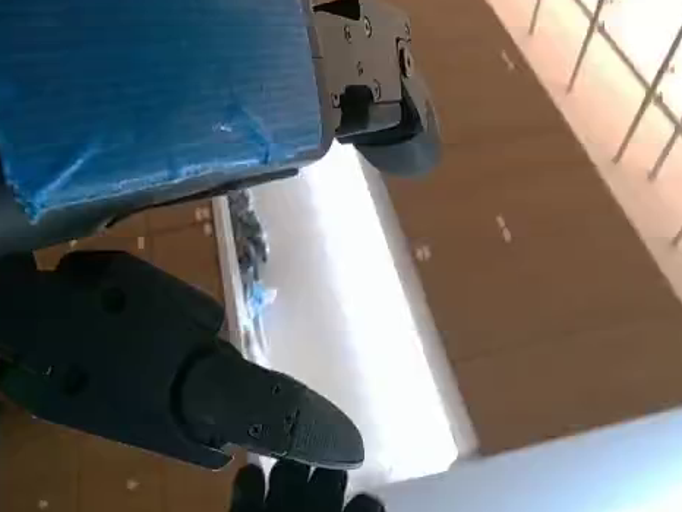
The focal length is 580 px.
Of the spot at pixel [650, 280] and the spot at pixel [334, 190], the more remote from the camera is the spot at pixel [334, 190].
Of the spot at pixel [410, 403] and the spot at pixel [458, 16], the more remote from the camera is the spot at pixel [458, 16].
Looking through the camera, the spot at pixel [565, 256] is about 2.12 meters away.
The spot at pixel [330, 334] has a depth from the camera of 2.28 meters.
Measured from the camera, the spot at pixel [564, 302] is 2.01 meters away.
Taking depth into account, the spot at pixel [458, 16] and the spot at pixel [564, 302] are 1.68 meters apart.
